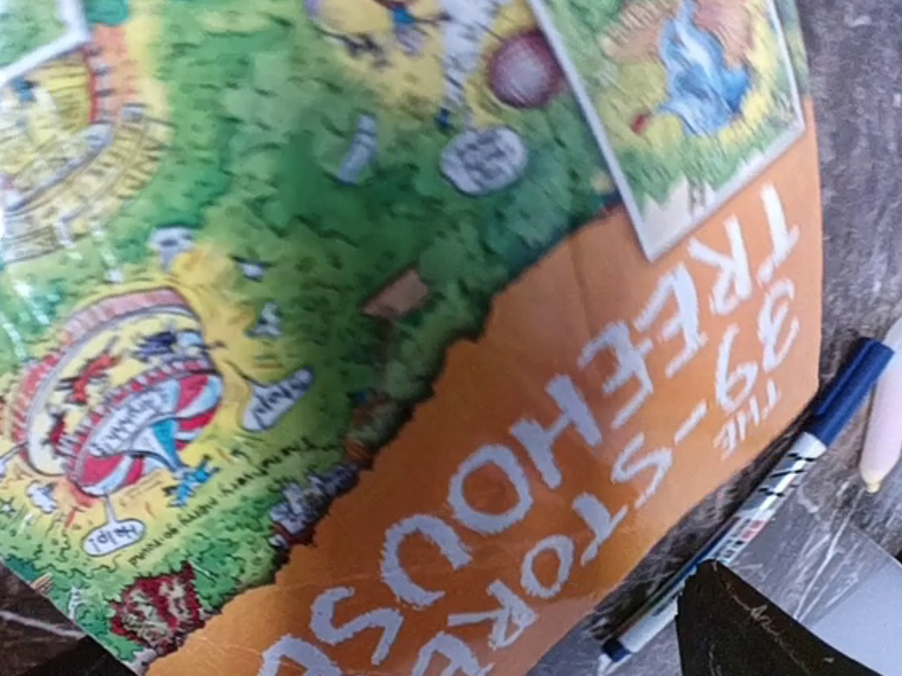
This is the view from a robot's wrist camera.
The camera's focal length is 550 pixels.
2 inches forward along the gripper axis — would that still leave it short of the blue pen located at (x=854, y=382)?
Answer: Yes.
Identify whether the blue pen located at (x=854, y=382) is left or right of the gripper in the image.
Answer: Right.
